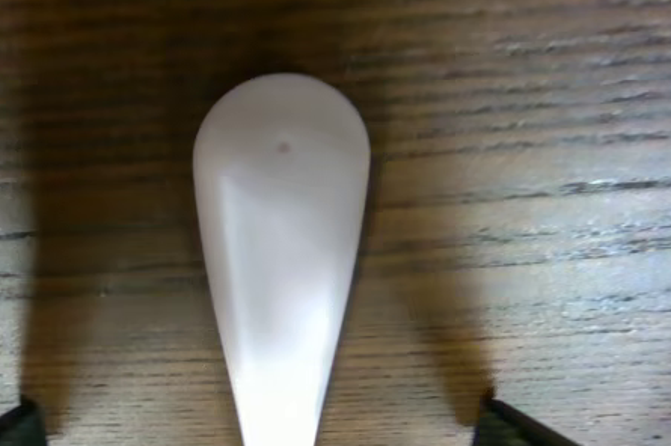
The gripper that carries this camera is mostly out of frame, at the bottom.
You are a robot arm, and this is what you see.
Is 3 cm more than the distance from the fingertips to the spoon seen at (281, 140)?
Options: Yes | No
No
